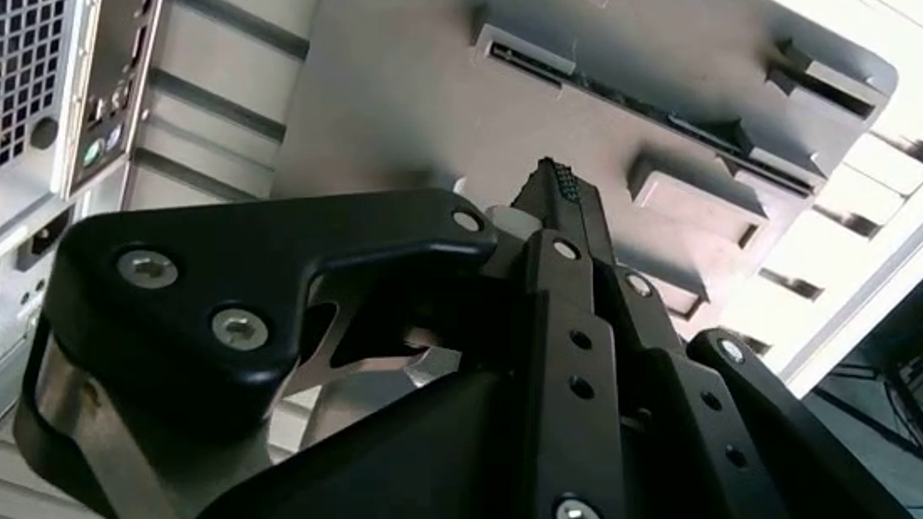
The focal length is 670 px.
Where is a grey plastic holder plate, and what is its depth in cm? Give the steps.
Position in the image: (562, 37)
Edge pixels: (320, 7), (826, 173)
Span in pixels = √((826 − 320)² + (173 − 7)²) = 533 px
Real span ≈ 20.7 cm
Depth = focal length × real span / span in pixels = 670 × 20.7 / 533 = 26.0 cm
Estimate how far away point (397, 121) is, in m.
0.275
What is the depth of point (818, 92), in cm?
24.2
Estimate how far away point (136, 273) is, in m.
0.076
